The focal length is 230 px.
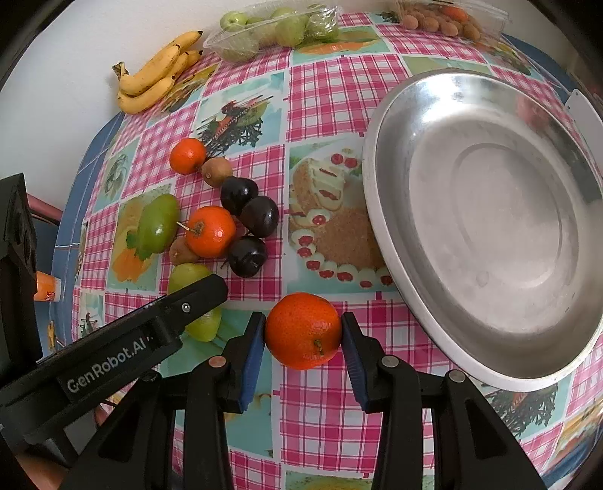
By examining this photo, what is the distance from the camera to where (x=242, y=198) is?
0.153m

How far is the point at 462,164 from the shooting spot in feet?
0.417

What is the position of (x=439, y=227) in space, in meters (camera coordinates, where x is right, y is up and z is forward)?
(0.087, 0.020, 0.125)

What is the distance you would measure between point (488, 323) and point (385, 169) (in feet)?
0.376

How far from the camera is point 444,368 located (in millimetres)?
107

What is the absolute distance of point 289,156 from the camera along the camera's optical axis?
16.8cm

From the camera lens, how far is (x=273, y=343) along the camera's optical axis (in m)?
0.107

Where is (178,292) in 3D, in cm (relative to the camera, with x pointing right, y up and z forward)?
(-5.9, -1.6, 10.0)

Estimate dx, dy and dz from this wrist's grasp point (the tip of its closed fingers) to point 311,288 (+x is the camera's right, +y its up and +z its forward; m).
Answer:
(0.006, 0.018, 0.014)

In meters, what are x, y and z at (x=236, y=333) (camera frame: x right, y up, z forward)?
(-0.045, -0.052, 0.152)

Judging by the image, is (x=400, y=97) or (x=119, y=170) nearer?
(x=400, y=97)

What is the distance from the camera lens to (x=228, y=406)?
0.062 metres

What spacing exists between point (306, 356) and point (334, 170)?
123 mm

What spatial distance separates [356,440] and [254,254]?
0.139 m

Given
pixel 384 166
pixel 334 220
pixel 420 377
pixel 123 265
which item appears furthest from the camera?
pixel 123 265

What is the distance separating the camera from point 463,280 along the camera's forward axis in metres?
0.115

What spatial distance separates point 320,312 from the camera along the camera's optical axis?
0.106 meters

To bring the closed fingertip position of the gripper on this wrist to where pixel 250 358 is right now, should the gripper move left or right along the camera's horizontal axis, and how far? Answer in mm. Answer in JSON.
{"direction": "left", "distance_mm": 21}

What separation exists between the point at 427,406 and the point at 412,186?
0.127 metres

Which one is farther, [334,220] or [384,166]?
[334,220]

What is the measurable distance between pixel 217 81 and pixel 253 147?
171 millimetres

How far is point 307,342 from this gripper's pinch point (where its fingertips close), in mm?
29

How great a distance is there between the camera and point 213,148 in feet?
0.654

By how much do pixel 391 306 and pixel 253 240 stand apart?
94 millimetres

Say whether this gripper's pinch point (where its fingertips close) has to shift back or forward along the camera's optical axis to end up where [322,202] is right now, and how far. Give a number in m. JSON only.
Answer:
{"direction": "forward", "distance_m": 0.024}

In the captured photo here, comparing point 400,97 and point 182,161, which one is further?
point 182,161

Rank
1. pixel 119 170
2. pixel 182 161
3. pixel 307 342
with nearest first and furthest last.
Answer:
pixel 307 342 → pixel 182 161 → pixel 119 170
